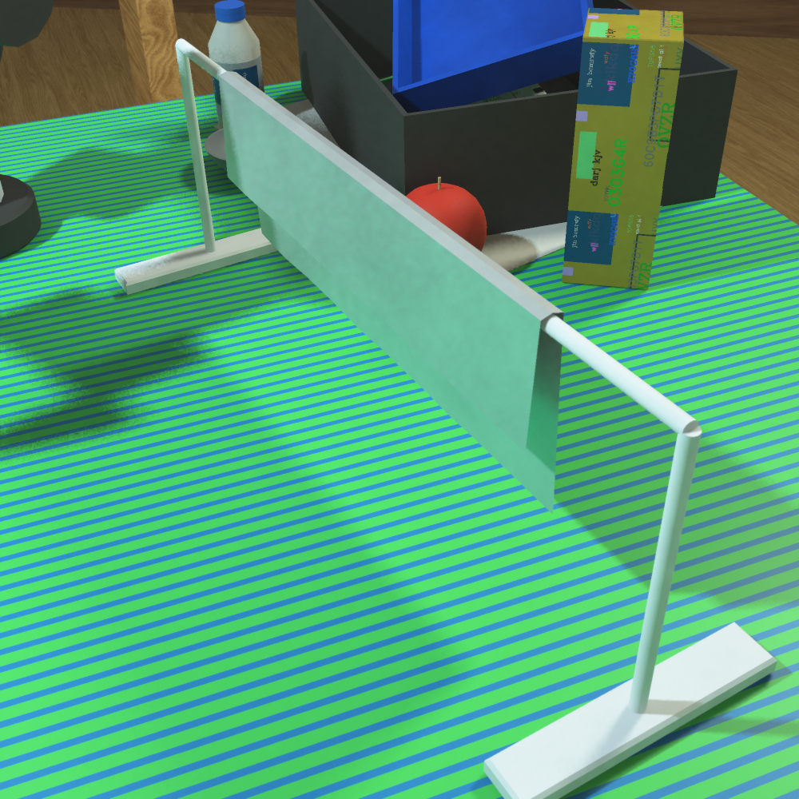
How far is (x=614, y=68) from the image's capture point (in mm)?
737

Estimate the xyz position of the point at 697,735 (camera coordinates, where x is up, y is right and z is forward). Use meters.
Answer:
(-0.164, 0.145, 0.509)

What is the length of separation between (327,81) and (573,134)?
30.2 centimetres

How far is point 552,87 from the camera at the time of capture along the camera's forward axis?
118.6cm

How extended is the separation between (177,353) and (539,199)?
34.5 cm

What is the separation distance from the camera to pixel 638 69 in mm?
734

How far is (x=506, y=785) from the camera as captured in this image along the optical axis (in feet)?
1.563

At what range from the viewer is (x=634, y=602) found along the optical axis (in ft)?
1.892

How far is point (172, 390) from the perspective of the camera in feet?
2.437

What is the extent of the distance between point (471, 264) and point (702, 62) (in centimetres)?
54.9

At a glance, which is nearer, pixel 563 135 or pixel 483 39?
pixel 563 135

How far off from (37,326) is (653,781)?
56.7cm

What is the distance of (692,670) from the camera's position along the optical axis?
52.5 cm

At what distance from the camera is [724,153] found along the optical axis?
2.755m

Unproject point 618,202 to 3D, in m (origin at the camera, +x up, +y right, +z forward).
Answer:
(0.150, 0.167, 0.797)

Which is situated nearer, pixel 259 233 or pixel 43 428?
pixel 43 428

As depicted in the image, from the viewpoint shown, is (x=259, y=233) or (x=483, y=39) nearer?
(x=259, y=233)
